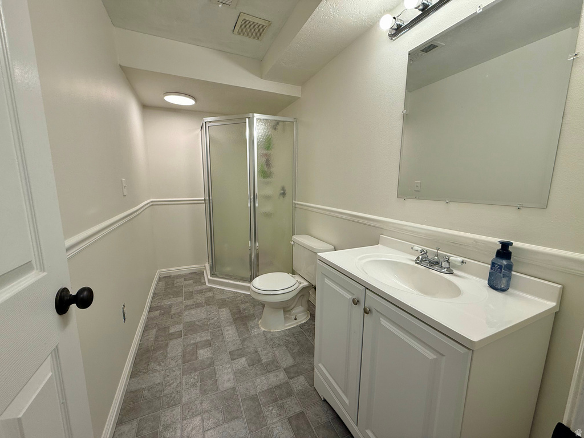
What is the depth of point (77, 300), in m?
0.58
